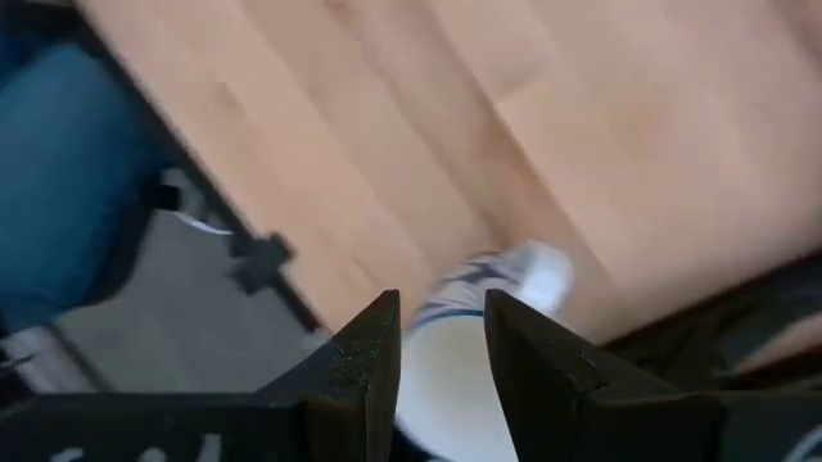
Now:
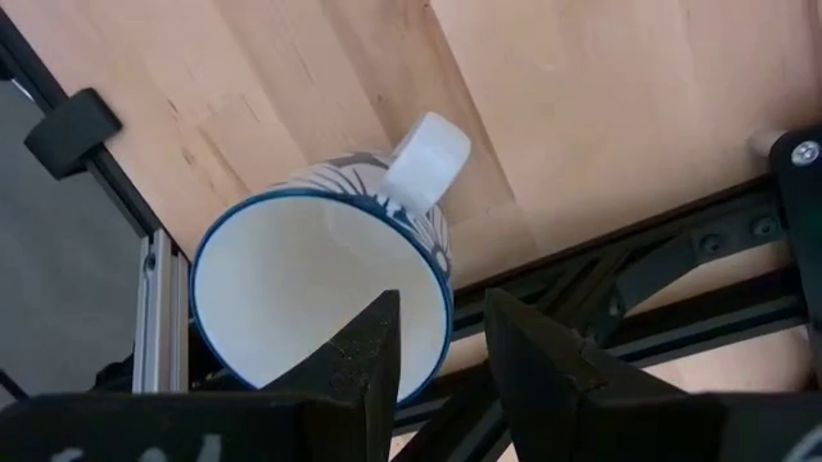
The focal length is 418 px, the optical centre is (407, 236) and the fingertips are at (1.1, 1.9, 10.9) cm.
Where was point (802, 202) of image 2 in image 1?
out of view
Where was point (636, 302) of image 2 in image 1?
[739, 360]
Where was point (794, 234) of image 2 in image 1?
out of view
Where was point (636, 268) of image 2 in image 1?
[732, 330]
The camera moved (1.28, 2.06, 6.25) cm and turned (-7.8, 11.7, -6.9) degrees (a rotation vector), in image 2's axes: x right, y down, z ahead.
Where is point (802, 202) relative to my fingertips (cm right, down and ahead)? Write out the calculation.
In image 1: out of view, so can't triangulate
Estimated depth ≈ 17.5 cm
Right of the camera ≈ 16.8 cm
Down from the camera ≈ -1.5 cm
Offset = (right, down, depth) − fingertips = (16.8, -1.5, 17.5) − (1.1, 1.9, 10.9) = (15.7, -3.4, 6.6) cm
Would closing now pinch that exact spot? no
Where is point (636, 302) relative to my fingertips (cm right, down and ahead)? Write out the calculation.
In image 1: (739, 360)
Lens distortion: small, but the point shifts too little to triangulate reliably
Estimated depth ≈ 19.0 cm
Right of the camera = (x − centre x) × depth ÷ focal length = (636 − 407) × 19.0 ÷ 418 = 10.4 cm
Down from the camera = (y − centre y) × depth ÷ focal length = (302 − 236) × 19.0 ÷ 418 = 3.0 cm
Offset = (right, down, depth) − fingertips = (10.4, 3.0, 19.0) − (1.1, 1.9, 10.9) = (9.3, 1.1, 8.1) cm
Would closing now pinch that exact spot? no
